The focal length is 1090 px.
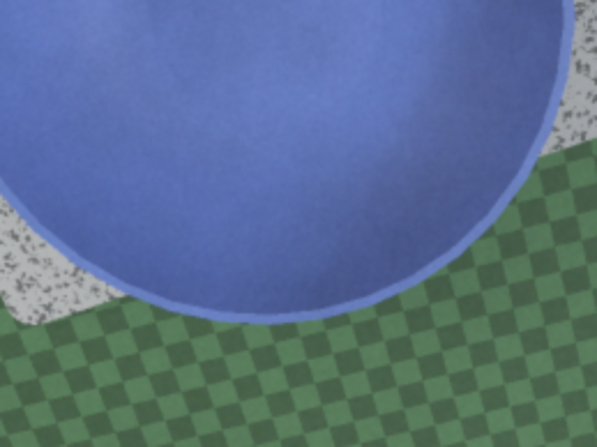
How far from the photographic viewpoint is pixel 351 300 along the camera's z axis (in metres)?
0.31

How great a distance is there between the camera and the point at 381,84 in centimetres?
33.2

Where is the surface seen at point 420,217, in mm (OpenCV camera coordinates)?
(36, -2, 320)

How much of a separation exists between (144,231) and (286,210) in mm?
43

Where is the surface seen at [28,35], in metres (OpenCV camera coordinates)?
(-0.075, -0.053, 0.317)

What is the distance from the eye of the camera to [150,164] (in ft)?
1.10

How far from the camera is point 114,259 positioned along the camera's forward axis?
317 mm

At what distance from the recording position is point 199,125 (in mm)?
339

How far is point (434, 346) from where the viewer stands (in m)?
0.36

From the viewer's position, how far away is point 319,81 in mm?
333

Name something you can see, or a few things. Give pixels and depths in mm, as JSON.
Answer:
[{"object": "bowl", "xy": [252, 51], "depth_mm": 331}]

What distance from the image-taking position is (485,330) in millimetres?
362
